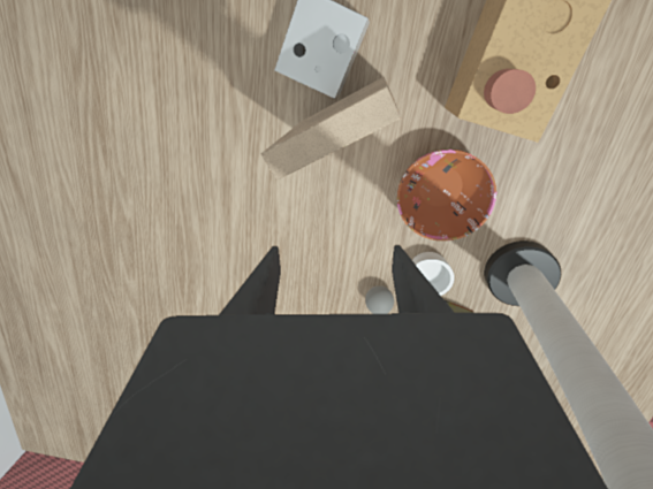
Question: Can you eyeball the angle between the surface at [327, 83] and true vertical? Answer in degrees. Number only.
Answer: 90

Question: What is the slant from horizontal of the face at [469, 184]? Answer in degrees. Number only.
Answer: 38

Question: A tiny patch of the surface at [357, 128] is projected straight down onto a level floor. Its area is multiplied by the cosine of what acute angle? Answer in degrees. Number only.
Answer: 0

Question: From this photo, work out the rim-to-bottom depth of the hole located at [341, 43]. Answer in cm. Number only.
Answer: 0.9

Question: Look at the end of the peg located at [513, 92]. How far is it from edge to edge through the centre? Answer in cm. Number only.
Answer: 3.6

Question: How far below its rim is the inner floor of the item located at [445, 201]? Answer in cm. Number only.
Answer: 3.9

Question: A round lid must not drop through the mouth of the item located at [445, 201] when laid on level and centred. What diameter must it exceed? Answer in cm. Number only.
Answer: 10.4

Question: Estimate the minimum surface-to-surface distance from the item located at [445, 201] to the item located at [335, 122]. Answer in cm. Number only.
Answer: 6.7

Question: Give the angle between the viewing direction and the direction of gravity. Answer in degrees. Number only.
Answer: 29

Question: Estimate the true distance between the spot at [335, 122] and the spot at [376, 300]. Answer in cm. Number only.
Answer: 28.3

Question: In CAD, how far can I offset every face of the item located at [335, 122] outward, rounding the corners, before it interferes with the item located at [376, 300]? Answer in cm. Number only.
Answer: 21.4

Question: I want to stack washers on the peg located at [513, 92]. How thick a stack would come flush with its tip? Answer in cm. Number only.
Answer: 2.4

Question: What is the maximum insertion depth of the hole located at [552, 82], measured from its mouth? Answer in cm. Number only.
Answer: 1.3

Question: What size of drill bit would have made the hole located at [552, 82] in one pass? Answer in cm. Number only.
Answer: 1.2

